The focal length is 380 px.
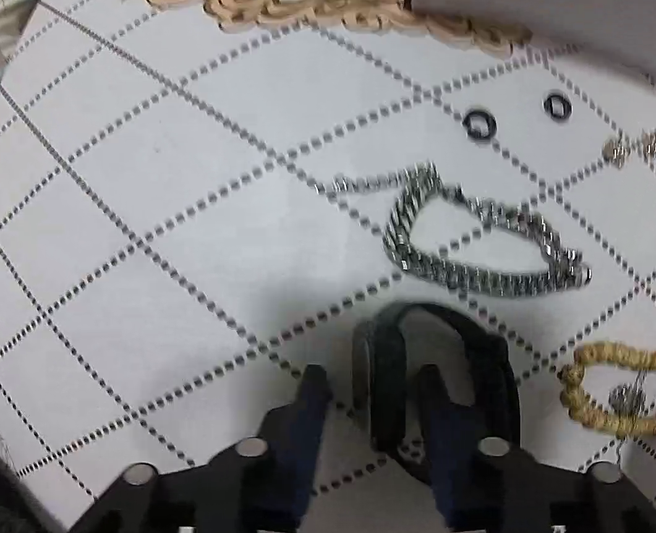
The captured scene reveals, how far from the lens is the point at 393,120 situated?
0.136 m

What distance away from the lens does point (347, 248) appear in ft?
0.435

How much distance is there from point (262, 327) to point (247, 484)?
0.221ft

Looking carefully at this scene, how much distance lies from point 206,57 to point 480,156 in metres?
0.124

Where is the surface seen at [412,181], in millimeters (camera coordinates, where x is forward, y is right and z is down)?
(133, 30, -31)

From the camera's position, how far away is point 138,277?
135 millimetres

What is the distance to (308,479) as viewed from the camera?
7.6 cm

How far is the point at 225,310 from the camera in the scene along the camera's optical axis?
0.132 meters

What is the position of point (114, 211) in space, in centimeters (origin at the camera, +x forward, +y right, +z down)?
(13.8, -8.8, -2.3)

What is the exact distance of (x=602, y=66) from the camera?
13.6cm

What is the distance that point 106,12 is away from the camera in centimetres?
15.0

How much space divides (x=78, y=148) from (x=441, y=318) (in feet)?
0.562

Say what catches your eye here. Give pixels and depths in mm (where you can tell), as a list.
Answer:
- thick silver chain (478, 239)
- black wristband (464, 352): 128 mm

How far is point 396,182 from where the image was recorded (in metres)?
0.134

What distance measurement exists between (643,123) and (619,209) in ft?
0.189
